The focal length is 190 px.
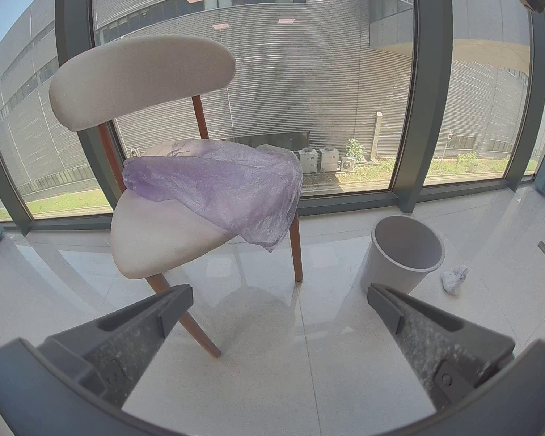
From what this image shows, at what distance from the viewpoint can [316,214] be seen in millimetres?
932

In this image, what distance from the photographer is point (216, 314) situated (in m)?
0.587

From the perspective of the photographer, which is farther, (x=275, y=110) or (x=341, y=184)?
(x=341, y=184)

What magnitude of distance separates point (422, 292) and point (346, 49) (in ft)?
3.214

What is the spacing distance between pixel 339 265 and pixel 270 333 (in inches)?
14.06

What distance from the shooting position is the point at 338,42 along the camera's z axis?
0.524 meters

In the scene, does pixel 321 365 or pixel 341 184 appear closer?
pixel 321 365

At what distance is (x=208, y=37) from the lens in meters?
0.493

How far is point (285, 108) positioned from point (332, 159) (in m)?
0.331

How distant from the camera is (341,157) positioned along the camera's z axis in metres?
0.857

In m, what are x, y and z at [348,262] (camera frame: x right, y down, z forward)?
(0.298, 0.181, 0.708)

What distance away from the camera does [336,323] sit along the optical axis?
0.538 meters

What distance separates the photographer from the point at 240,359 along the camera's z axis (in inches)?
18.74

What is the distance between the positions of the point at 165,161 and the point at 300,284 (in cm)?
57.0

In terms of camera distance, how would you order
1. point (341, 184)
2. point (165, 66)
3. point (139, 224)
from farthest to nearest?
1. point (341, 184)
2. point (165, 66)
3. point (139, 224)

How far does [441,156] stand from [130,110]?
59.60 inches

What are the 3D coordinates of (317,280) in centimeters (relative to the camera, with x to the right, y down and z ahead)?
(16.3, 23.0, 66.2)

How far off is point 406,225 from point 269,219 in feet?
1.697

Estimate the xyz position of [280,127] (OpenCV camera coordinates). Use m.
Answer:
(0.034, -0.391, 0.754)

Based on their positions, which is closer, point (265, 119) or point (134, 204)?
point (134, 204)

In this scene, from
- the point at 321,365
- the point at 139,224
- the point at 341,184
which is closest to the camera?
the point at 139,224

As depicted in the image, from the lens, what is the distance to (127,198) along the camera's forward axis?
1.078 ft

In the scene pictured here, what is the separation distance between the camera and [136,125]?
0.680 m
